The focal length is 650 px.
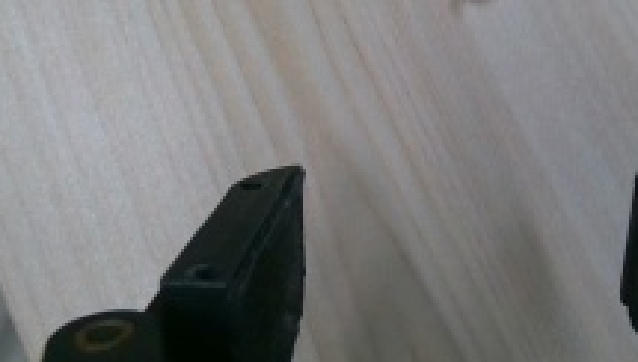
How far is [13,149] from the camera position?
5.47 inches

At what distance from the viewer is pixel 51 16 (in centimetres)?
14.2

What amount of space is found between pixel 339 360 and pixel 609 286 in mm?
56

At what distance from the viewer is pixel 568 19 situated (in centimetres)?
13.1

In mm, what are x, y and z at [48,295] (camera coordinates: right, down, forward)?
(-52, 22, 135)

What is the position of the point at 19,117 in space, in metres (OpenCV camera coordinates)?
(-0.060, -0.013, 0.140)

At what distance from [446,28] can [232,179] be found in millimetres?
54

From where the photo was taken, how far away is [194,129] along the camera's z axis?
136 millimetres

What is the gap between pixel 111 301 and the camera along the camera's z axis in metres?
0.133

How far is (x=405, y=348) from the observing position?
0.413 ft

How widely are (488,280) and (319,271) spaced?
34 mm

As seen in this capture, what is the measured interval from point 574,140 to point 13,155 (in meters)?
0.114

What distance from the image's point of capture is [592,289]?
124 mm

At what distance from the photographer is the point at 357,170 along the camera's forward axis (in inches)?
5.18

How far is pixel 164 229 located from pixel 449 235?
0.187 feet

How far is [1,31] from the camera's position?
0.143 meters

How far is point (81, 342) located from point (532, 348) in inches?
3.46

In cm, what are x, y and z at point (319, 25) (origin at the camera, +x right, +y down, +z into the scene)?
(0.0, -3.3, 13.7)
